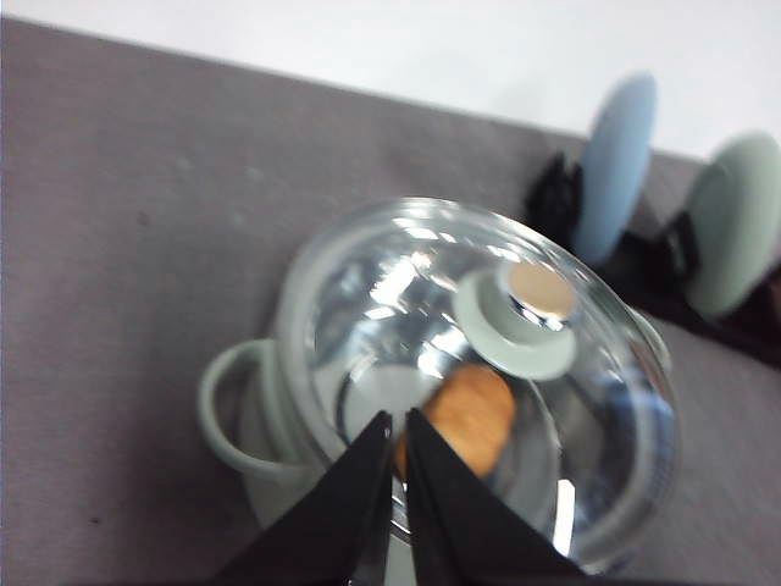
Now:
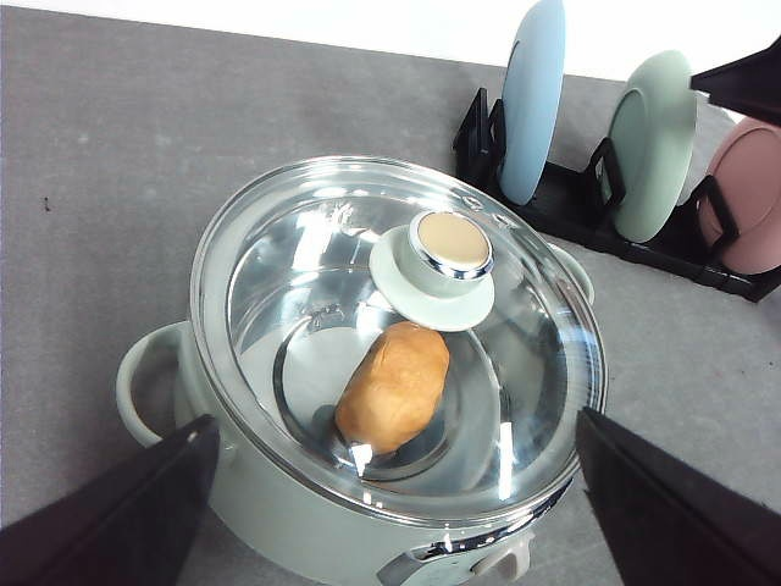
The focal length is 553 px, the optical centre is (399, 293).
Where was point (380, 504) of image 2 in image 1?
hidden
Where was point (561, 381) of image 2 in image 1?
[627, 447]
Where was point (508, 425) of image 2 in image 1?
[567, 483]
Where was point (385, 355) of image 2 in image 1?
[451, 397]
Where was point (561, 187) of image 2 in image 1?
[630, 255]
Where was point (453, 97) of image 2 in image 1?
[529, 159]
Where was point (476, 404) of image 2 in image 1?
[534, 463]
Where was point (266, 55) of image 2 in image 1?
[355, 105]
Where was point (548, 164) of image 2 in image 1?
[621, 231]
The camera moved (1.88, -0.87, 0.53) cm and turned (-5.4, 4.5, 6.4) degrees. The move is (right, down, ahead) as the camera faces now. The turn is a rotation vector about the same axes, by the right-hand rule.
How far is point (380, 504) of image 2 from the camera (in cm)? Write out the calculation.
Match in image 1: hidden, so can't triangulate
Depth by eye ≈ 24.2 cm
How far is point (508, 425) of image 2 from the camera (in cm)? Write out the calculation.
Match in image 1: (567, 483)
Lens distortion: small
Without the rotation = (567, 483) rotated by (5.4, -4.5, -6.4) degrees = (533, 407)
Parallax in x = 533 - 508 = 25 px
Pixels from centre = 533 - 399 = 134 px
Depth = (focal length * move right - pixels from centre * move ahead) / parallax = (553 * 1.88 - 134 * 0.53) / 25 = (1039.64 - 71.02) / 25 = 968.62 / 25 = 38.7 cm
